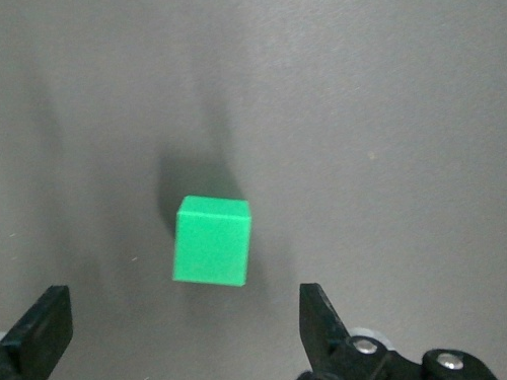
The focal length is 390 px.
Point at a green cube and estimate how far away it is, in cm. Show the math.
Position in the image: (213, 226)
Endpoints: (208, 282), (216, 197)
Span in pixels = √((216 − 208)² + (282 − 197)²) = 85 px
Actual span ≈ 4.5 cm
Depth = focal length × actual span / span in pixels = 390 × 4.5 / 85 = 20.6 cm
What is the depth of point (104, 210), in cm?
22.5
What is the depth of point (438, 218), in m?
0.219
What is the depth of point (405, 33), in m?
0.206
